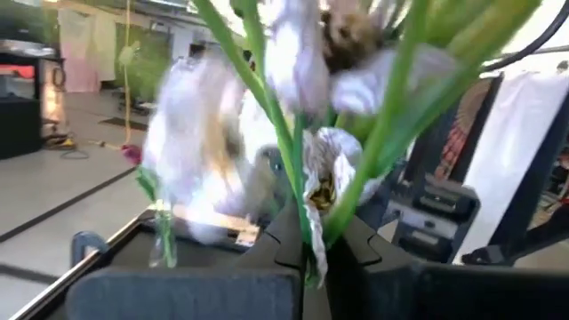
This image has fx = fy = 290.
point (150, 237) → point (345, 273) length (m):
0.84
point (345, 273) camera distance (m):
0.07
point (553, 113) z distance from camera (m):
2.03
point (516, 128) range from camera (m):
2.35
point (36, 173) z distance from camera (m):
2.75
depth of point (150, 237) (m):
0.79
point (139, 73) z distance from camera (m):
4.97
